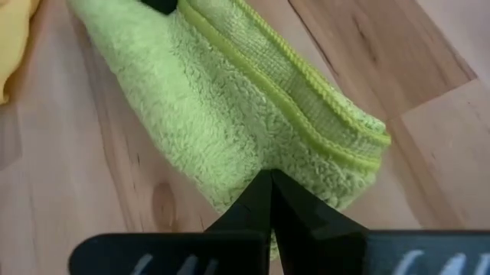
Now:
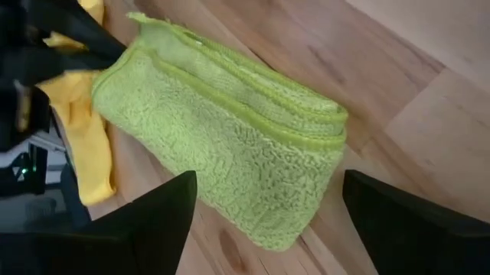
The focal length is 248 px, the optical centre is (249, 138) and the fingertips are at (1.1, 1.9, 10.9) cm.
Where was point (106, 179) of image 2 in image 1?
[2, 80]
